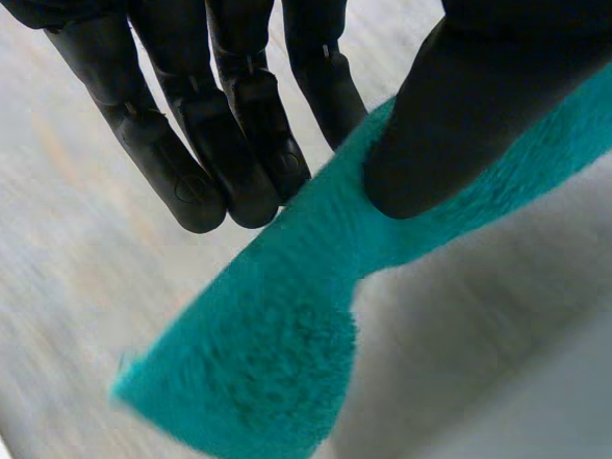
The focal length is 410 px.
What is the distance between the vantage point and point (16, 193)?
521mm

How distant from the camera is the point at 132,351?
0.478 meters

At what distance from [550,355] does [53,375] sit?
58.1cm

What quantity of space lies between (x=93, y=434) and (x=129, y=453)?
0.047 m

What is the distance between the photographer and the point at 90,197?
516 mm

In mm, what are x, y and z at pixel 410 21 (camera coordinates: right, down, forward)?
(144, -286, 563)

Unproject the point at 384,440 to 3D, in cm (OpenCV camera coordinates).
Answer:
(9.5, 25.6, 49.1)

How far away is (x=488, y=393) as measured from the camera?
18.68 inches

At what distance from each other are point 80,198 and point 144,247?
0.364 ft

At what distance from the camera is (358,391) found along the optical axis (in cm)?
50.0

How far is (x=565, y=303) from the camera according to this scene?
0.481 m

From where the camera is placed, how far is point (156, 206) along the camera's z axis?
50.9 centimetres

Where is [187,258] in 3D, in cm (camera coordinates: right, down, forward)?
(-14.3, 3.5, 49.3)

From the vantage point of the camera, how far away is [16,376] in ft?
1.560

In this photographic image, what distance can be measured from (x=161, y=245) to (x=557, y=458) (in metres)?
0.474

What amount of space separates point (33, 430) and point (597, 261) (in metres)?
0.690

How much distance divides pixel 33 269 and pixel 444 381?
20.68 inches

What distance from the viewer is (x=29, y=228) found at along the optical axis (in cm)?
51.1
